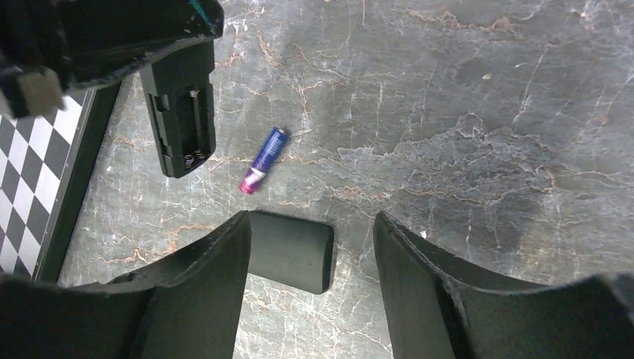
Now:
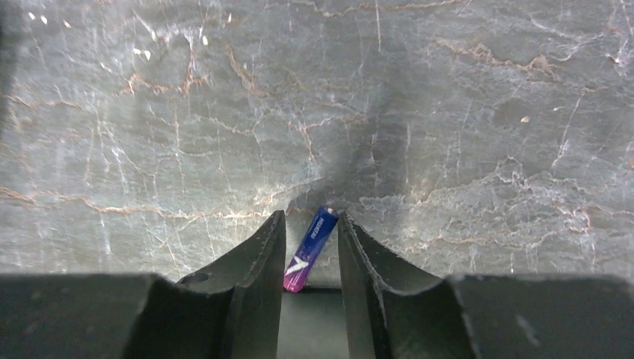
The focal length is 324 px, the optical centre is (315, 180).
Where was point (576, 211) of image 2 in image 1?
[538, 169]
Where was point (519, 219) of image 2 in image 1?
[479, 174]
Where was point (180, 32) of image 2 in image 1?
[231, 23]
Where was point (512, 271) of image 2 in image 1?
[470, 228]
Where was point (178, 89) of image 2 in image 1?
[225, 63]
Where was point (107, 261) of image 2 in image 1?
[165, 191]
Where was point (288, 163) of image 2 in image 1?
[288, 118]
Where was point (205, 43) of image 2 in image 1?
[245, 29]
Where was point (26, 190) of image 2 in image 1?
[132, 137]
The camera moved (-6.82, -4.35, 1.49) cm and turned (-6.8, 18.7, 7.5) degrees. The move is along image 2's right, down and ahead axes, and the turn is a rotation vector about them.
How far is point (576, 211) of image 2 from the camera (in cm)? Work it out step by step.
In image 1: (538, 169)
Lens distortion: small
Corrected for the turn = (538, 169) rotated by (6.8, -18.7, -7.5) degrees = (404, 115)
Shift in x = 404 - 576 = -172 px
Pixels from centre = 404 - 315 = 89 px
Depth = (focal length * move right - pixels from centre * move ahead) / shift = (324 * (-6.82) - 89 * 1.49) / (-172) = (-2209.68 - 132.61) / (-172) = -2342.29 / (-172) = 13.6 cm
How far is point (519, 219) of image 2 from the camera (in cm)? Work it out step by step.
In image 1: (479, 174)
Lens distortion: small
Corrected for the turn = (479, 174) rotated by (6.8, -18.7, -7.5) degrees = (358, 125)
Shift in x = 358 - 519 = -161 px
Pixels from centre = 358 - 315 = 43 px
Depth = (focal length * move right - pixels from centre * move ahead) / shift = (324 * (-6.82) - 43 * 1.49) / (-161) = (-2209.68 - 64.07) / (-161) = -2273.75 / (-161) = 14.1 cm
